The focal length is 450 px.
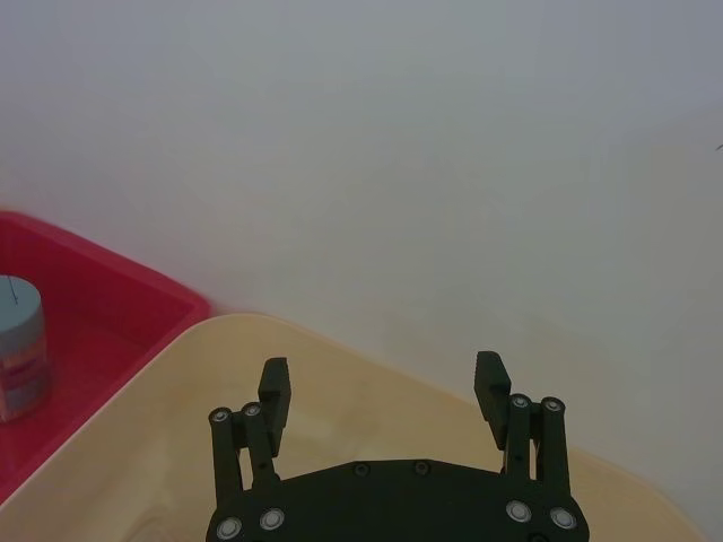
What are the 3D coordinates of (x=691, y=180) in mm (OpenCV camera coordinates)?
(125, -34, 165)

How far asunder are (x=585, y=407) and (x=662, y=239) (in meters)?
0.105

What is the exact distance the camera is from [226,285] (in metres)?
0.303

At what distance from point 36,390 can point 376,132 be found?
252 millimetres

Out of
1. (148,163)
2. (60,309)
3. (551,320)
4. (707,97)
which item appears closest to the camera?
(707,97)

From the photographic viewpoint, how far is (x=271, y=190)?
248 mm

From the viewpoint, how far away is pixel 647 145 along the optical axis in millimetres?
166

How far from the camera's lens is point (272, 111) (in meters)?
0.222

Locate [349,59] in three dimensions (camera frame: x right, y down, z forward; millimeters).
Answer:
(-4, -93, 194)

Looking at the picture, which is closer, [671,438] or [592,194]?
[592,194]

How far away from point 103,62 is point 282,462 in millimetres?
264

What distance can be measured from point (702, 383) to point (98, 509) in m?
0.305

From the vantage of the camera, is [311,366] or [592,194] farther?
[311,366]

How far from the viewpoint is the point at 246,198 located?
0.257 metres

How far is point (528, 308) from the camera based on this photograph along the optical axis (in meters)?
0.223

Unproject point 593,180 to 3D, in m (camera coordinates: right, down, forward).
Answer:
(0.096, -0.037, 0.179)

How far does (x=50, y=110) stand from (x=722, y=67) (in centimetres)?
33.9

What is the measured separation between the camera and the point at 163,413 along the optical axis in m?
0.268

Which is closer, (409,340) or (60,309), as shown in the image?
(409,340)

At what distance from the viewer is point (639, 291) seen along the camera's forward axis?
0.195 m

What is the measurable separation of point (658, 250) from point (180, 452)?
0.918ft

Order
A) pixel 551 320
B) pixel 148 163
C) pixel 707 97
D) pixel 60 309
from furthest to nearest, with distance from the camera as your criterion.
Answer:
pixel 60 309
pixel 148 163
pixel 551 320
pixel 707 97

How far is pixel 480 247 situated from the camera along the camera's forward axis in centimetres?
21.7
